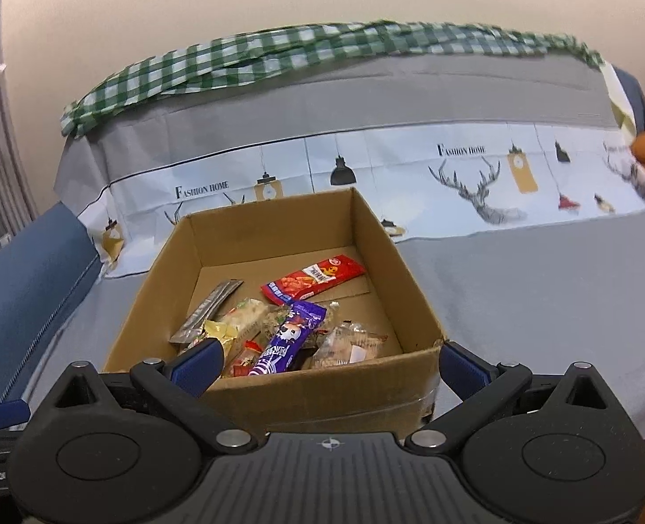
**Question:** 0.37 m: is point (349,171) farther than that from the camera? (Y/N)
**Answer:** Y.

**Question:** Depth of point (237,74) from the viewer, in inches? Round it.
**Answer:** Approx. 25 in.

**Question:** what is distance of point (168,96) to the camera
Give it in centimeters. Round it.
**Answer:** Approx. 63 cm.

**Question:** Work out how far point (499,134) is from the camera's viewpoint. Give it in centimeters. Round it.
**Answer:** Approx. 69 cm.

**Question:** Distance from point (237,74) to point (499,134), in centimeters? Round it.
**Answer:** Approx. 64 cm.

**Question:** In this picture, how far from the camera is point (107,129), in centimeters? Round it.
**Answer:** Approx. 63 cm.

